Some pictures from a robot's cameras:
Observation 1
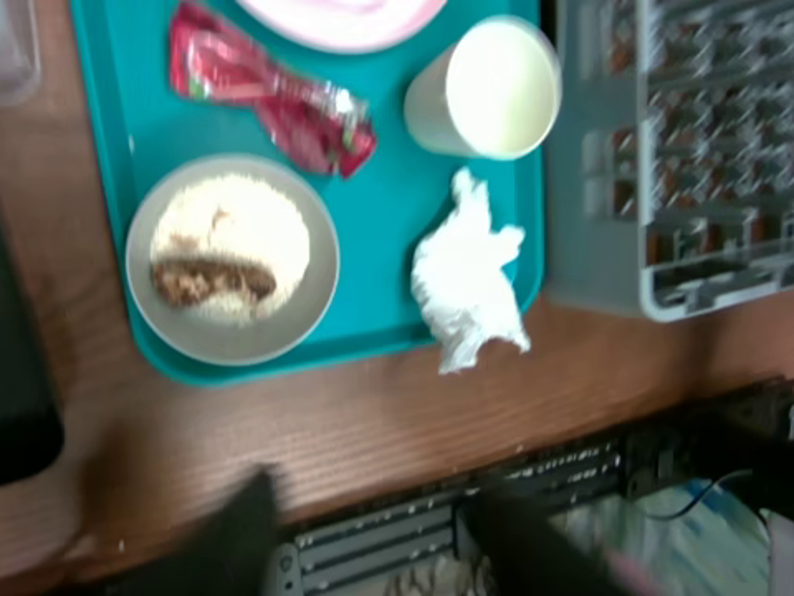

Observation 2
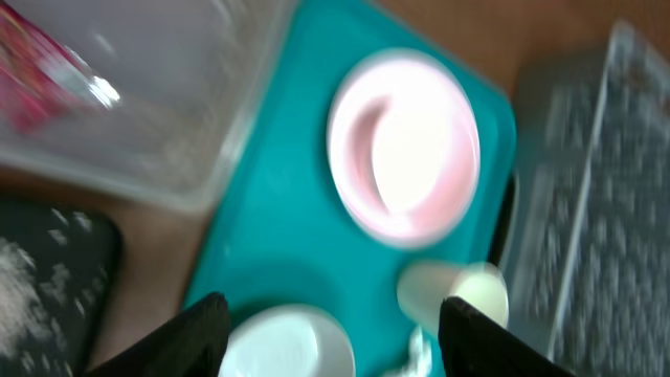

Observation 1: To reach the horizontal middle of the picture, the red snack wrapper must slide right.
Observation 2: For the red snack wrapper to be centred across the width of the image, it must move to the right.
